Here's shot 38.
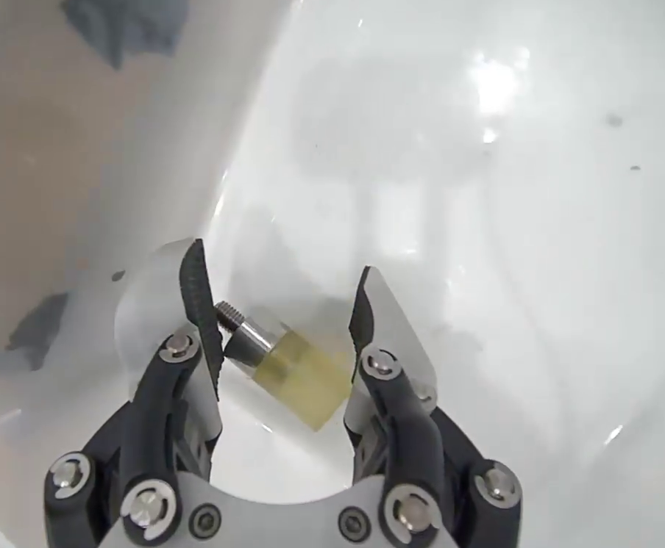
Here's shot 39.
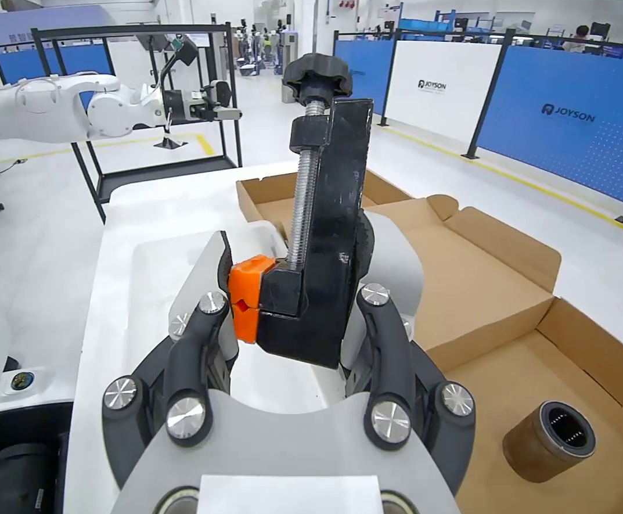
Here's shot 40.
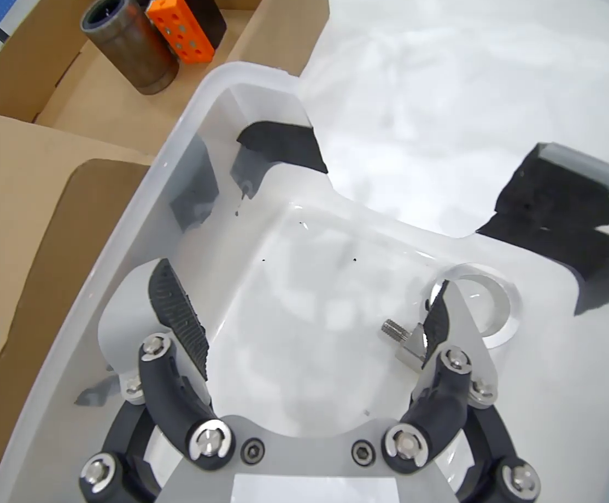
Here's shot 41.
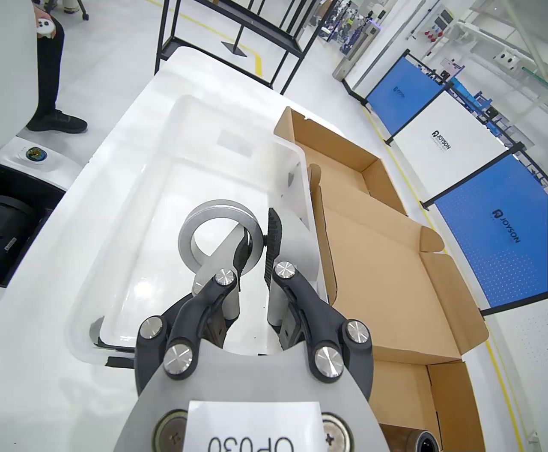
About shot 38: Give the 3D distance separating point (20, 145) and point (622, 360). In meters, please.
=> 0.190 meters
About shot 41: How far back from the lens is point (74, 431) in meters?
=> 0.151 meters
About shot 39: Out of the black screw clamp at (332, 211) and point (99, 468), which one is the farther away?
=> point (99, 468)
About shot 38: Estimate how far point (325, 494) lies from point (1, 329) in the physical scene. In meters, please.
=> 0.143 meters
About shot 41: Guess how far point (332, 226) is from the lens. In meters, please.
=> 0.326 meters
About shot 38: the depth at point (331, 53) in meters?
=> 0.127 meters
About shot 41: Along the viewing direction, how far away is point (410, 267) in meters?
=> 0.372 meters
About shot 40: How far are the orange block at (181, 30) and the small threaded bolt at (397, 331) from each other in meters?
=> 0.306 meters
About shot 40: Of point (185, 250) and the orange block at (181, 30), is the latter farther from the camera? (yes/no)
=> yes
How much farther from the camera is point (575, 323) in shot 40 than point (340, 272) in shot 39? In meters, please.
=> 0.041 meters
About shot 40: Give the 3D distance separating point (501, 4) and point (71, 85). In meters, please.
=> 0.461 meters
